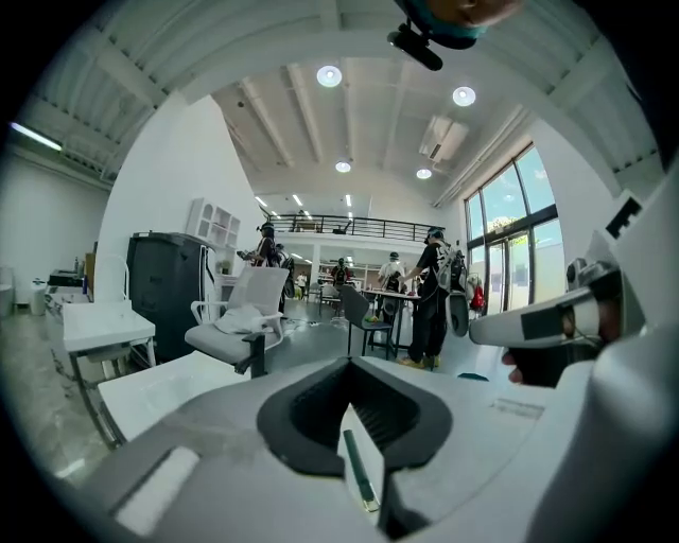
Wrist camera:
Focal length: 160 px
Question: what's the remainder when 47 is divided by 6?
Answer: remainder is 5

Question: What's the z-distance of the white office chair seen at <239, 317> from the camera? Round it.
Answer: roughly 0.9 m

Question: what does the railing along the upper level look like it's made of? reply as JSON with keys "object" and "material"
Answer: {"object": "upper level railing", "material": "metal"}

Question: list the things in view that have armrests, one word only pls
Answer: chair

Question: Find the depth of pixel <452, 366>. Round it.
Answer: roughly 1.5 m

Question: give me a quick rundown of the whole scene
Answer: Fisheye view of a bright, high-ceilinged indoor workspace with white walls, round ceiling lights and tall windows on the right. Several people wearing packs and headgear are standing around tables in the middle, with a railed upper level behind them. Chairs, white tables and a big dark bin-like container are on the left, and pale gripper hardware fills the foreground.

Question: Does pixel <379, 162> fall at a range of less than 2.7 m from the camera?
Answer: no

